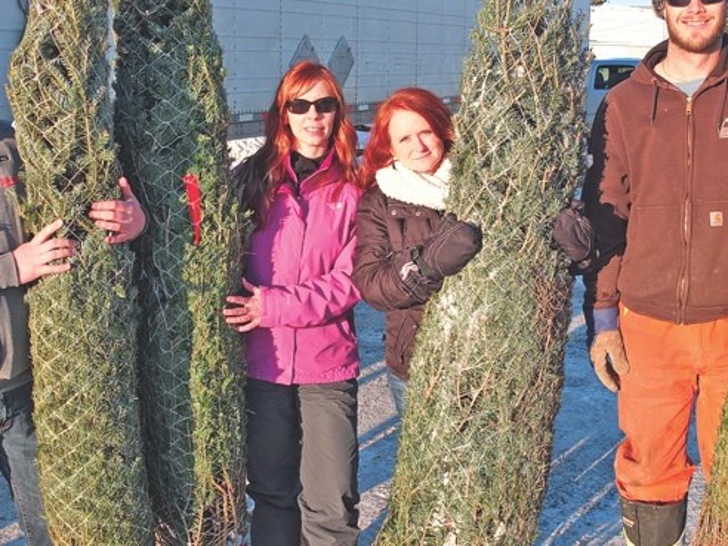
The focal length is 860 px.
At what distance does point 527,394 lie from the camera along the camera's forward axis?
2.89 metres

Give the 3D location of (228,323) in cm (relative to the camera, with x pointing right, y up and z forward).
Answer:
(-47, -17, 297)

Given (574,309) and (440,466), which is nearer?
(440,466)

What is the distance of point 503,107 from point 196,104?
1005mm

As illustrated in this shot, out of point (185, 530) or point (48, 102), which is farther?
point (185, 530)

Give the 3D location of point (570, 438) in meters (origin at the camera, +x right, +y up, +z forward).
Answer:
(1.29, -1.04, 5.41)

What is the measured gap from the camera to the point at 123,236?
2713mm

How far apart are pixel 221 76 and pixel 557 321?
1420 millimetres

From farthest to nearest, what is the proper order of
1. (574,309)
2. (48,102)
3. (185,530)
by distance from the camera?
(574,309) > (185,530) > (48,102)

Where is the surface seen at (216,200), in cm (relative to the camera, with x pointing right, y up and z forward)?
(-50, 24, 288)

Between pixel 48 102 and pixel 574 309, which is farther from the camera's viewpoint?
pixel 574 309

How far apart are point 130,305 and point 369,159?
3.32 feet

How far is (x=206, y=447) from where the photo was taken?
300 cm

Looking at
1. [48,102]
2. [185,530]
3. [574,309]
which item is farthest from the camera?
[574,309]

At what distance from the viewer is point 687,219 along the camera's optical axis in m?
3.00

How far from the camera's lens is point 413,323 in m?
3.16

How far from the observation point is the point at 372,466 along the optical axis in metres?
4.96

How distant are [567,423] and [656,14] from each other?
3100 mm

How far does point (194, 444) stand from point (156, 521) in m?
0.33

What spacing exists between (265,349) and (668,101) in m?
1.69

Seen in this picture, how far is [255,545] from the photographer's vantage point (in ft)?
10.9

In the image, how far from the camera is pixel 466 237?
272 centimetres

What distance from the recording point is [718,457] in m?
2.95
